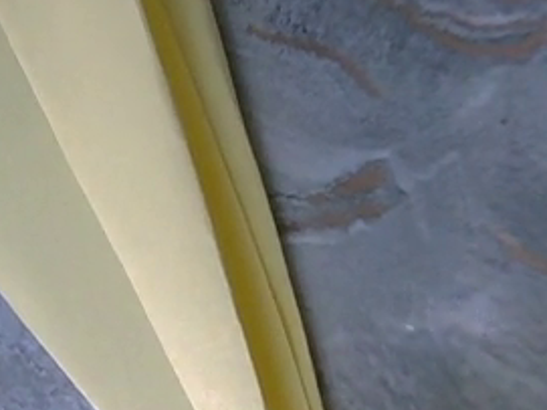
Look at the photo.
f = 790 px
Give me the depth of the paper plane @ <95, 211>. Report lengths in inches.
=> Estimated at 4.5 inches.
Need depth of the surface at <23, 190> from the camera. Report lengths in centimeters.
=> That's 13.0 centimeters.
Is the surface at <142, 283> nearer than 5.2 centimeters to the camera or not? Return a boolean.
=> False
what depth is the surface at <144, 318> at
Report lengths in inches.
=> 4.4 inches or so.
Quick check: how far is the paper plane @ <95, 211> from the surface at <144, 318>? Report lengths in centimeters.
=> Roughly 1.7 centimeters.
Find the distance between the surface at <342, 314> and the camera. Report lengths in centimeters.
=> I'd estimate 8.8 centimeters.
